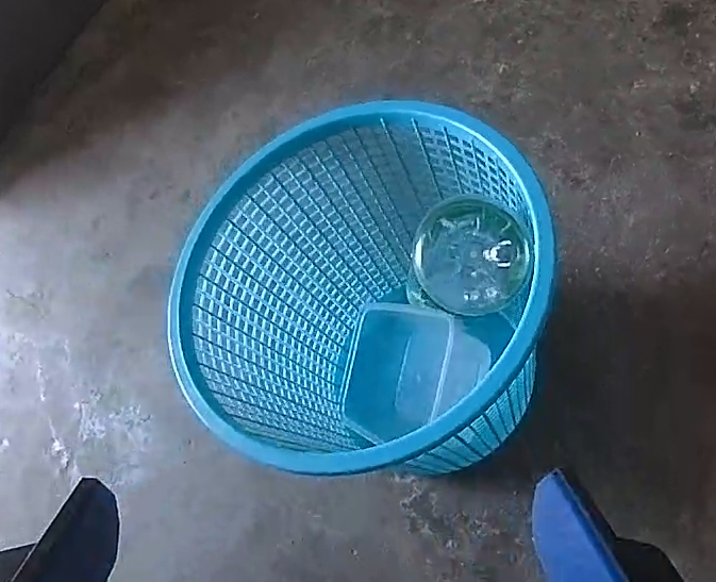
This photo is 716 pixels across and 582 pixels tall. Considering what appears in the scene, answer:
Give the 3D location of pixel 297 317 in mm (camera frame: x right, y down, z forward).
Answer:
(-50, 22, 539)

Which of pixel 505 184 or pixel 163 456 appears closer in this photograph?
pixel 505 184

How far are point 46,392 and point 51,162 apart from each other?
0.424 metres

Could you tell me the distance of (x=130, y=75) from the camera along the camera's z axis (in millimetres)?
1003

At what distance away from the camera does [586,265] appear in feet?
1.879

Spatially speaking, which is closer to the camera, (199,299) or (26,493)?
(199,299)

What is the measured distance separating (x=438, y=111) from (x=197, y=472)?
1.393 ft

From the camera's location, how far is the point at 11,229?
948 millimetres

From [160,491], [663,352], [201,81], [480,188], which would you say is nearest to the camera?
[480,188]

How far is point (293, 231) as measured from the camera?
20.01 inches

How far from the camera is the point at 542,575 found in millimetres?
473

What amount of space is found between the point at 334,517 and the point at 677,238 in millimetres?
400

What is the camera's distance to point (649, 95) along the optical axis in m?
0.625

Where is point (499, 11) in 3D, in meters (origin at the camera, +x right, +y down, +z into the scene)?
(0.180, -0.350, 0.757)

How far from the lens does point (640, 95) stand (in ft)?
2.066

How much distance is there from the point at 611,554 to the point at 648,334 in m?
0.487

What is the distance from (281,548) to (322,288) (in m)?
0.239

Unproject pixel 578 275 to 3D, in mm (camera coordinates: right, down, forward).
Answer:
(200, -16, 573)

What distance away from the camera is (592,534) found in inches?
3.59

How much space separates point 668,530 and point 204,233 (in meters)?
0.421

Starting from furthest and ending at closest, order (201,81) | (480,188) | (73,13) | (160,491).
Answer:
(73,13) > (201,81) > (160,491) > (480,188)

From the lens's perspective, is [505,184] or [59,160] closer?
[505,184]

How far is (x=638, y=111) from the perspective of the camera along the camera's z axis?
2.043ft
